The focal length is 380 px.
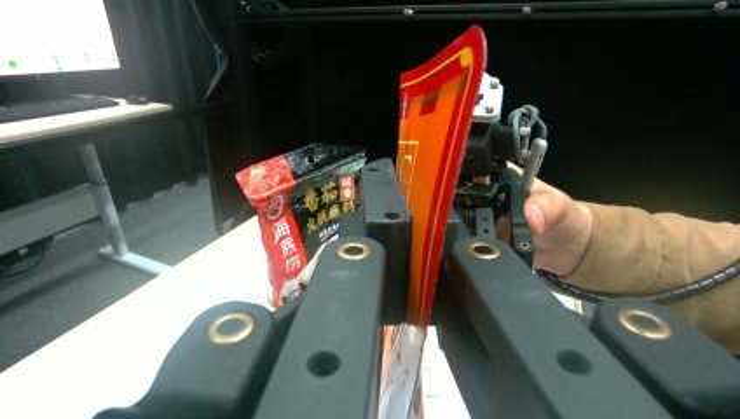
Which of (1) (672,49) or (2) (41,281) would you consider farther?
(2) (41,281)

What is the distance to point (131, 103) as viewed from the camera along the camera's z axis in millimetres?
1418

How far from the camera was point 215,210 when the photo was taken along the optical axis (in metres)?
1.56

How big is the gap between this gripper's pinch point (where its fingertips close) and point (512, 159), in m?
0.17

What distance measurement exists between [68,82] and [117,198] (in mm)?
696

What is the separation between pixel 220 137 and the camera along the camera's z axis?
1478mm

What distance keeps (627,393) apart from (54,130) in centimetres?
137.5

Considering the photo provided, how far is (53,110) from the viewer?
1246 millimetres

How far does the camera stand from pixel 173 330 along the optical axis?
1.506ft

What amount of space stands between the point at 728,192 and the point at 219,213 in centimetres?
164.1

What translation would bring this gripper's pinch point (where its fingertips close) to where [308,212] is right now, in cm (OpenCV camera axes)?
(-7.2, 0.7, 30.7)

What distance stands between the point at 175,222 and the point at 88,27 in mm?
1031

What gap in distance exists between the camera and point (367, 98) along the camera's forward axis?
1289mm

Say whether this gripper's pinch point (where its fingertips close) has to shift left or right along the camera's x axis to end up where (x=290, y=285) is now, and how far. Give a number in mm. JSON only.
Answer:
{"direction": "left", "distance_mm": 91}

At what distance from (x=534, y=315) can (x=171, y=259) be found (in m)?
2.00

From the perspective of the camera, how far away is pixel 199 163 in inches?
105.54

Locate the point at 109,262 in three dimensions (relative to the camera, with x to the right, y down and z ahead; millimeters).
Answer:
(-1245, 252, 1793)

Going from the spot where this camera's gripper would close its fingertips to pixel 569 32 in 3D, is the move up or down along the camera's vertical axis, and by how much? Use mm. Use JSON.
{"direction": "up", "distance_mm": 444}

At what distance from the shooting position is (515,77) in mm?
1044

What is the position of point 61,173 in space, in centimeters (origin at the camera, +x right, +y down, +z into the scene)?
(-155.7, -18.3, 189.8)

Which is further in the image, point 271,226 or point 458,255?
point 271,226

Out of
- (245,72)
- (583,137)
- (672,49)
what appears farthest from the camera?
(245,72)

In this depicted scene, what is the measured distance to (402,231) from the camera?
0.09 meters

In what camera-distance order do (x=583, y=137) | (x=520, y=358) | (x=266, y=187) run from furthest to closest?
(x=583, y=137)
(x=266, y=187)
(x=520, y=358)

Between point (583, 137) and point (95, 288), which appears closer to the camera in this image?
point (583, 137)

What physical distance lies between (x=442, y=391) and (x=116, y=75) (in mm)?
2343

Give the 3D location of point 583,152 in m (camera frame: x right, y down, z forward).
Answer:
(0.588, -0.157, 1.037)
